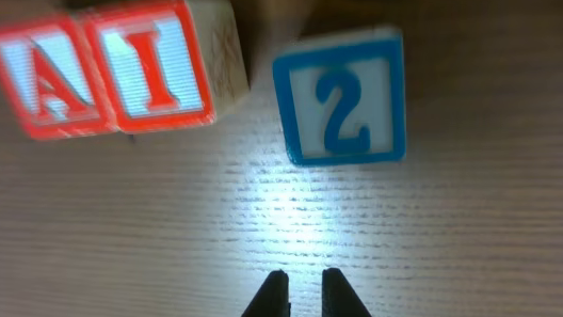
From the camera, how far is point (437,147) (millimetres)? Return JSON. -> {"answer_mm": 111}
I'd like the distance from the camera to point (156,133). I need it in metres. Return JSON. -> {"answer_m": 0.131}
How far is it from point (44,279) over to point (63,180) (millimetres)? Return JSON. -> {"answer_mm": 64}
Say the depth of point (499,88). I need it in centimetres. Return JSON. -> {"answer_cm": 10.0}
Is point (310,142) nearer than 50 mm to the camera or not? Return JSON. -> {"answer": false}
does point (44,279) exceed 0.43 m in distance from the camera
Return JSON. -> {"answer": false}
